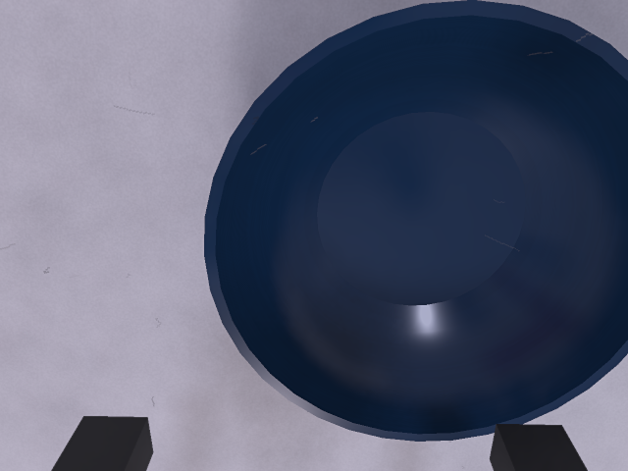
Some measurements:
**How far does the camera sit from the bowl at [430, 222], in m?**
0.164

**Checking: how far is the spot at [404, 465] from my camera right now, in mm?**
210

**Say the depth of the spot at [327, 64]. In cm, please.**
12.1

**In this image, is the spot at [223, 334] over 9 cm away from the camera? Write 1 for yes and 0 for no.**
1

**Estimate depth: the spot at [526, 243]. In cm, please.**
16.4

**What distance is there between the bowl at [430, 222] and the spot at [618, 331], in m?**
0.061

